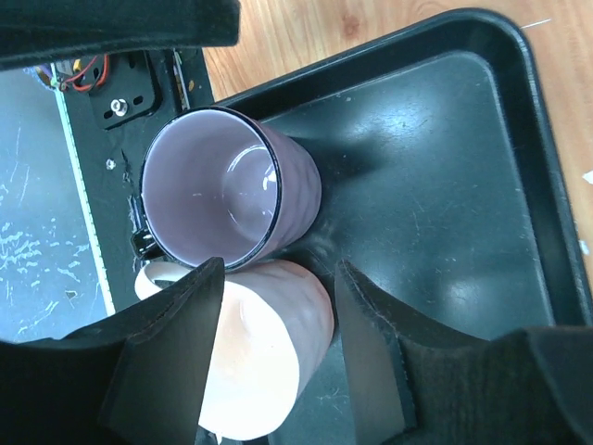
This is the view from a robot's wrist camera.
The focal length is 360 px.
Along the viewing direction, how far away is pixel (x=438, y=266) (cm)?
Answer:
About 23.3 centimetres
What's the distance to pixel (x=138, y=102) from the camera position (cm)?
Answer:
About 30.3 centimetres
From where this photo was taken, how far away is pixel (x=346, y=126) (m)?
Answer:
About 0.248 metres
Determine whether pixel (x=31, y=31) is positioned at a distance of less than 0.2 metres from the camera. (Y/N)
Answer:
Y
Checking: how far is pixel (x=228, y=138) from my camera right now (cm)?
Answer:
About 23.7 centimetres
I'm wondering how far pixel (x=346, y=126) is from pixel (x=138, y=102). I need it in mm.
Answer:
About 180 millimetres
